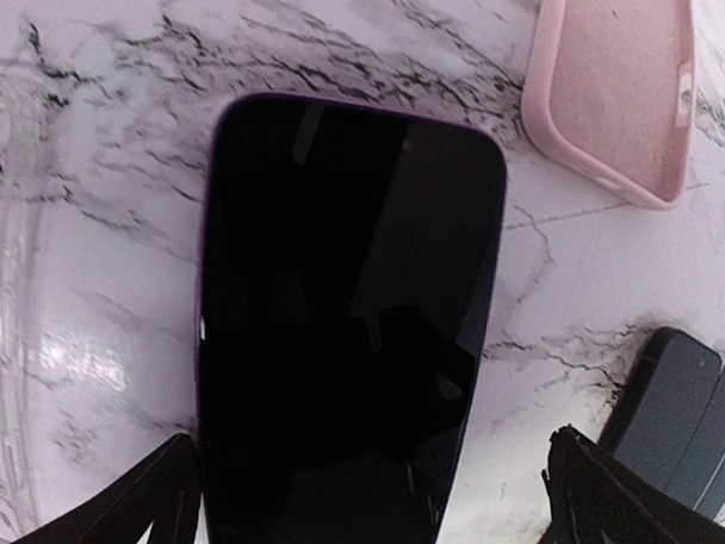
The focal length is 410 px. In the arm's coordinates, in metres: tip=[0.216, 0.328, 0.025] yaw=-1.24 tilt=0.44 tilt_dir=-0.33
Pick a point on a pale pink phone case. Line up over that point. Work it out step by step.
Pale pink phone case: pixel (608, 99)
Going straight down, the gripper lands at: (367, 447)
Gap right in the picture ~ 0.090 m
Gap up in the picture ~ 0.101 m
Picture right, in the arm's axes = (cos(yaw), sin(yaw)) = (cos(-1.24), sin(-1.24)) = (0.325, -0.946)
Picture up, in the arm's axes = (-sin(yaw), cos(yaw)) = (0.946, 0.325)
Move = gap right * picture right + gap up * picture up = 0.090 * (0.325, -0.946) + 0.101 * (0.946, 0.325) = (0.125, -0.052) m
Goal = tip + move = (0.216, 0.328) + (0.125, -0.052) = (0.341, 0.276) m
Length of the move = sqrt(0.125**2 + (-0.052)**2) = 0.135 m
Already lined up (within 0.02 m)? 0.135 >= 0.02, so no
